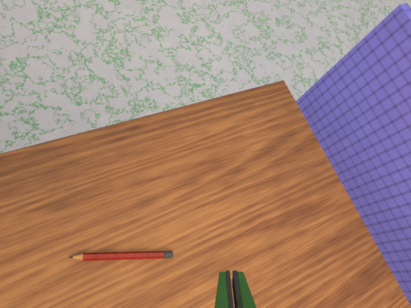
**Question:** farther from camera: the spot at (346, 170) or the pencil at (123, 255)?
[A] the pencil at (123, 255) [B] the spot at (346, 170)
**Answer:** B

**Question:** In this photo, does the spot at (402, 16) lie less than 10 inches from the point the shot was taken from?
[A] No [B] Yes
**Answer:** A

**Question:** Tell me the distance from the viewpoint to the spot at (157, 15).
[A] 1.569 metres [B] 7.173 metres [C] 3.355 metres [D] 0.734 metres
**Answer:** A

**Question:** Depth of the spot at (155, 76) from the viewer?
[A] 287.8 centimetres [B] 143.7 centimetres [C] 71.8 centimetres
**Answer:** B

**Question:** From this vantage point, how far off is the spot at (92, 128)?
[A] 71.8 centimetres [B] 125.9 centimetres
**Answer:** B

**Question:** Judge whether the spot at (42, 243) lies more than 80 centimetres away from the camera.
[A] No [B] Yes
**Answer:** A

